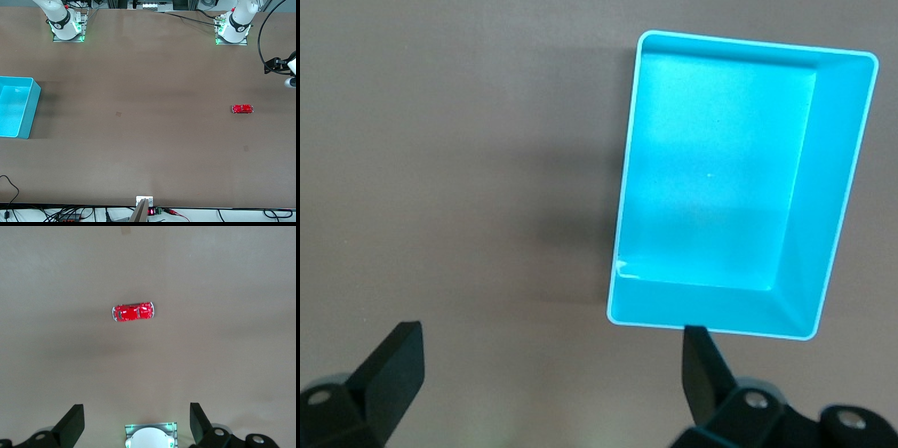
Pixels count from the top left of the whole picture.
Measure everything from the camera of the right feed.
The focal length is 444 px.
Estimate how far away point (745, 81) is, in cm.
53.7
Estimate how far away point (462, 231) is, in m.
0.58
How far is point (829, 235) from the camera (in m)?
0.48
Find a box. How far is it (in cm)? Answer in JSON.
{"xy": [733, 174], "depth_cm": 56.2}
